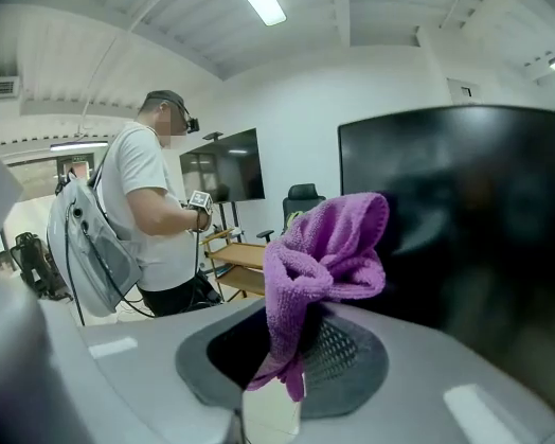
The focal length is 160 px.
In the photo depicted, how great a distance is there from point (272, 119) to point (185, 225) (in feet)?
5.288

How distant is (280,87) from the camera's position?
1.451m

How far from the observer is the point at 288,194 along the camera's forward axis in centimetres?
169.0

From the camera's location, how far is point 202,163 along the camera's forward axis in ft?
5.558

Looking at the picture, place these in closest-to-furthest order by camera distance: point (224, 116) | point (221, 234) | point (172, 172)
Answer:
point (221, 234)
point (224, 116)
point (172, 172)

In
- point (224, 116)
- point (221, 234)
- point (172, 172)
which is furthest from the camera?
point (172, 172)

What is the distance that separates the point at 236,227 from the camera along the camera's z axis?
180.8 centimetres

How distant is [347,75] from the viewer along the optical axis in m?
1.175

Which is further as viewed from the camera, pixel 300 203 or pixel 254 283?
pixel 300 203

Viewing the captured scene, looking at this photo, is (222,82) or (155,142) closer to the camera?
(155,142)

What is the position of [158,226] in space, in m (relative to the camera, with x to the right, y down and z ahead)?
(-0.311, 0.012, 0.368)

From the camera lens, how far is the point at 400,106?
1.081m

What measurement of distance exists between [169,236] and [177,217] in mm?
97

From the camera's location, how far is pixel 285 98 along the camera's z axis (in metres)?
1.468

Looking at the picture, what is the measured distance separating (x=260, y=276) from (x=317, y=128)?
1.486 metres

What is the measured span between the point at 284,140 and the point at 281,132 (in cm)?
9.2

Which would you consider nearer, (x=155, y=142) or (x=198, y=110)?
(x=155, y=142)

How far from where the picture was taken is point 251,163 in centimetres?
144.6

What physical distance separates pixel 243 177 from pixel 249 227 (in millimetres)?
715

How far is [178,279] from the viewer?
19.61 inches

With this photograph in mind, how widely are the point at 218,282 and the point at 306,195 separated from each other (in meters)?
1.138

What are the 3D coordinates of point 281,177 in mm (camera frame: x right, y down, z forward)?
(38, -494, 1726)

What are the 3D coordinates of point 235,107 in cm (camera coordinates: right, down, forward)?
(-53.7, -140.3, 169.5)
